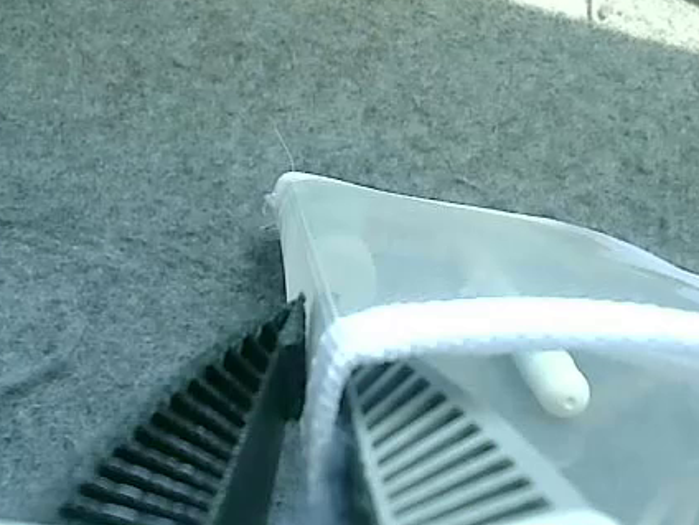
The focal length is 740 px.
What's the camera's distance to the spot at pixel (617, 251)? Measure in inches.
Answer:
13.3 inches
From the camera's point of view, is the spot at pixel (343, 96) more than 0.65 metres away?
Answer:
no
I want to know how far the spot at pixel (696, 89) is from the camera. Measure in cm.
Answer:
36.2 centimetres
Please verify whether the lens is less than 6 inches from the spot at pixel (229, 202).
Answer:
no
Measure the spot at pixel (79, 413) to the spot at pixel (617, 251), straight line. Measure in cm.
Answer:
23.9 centimetres
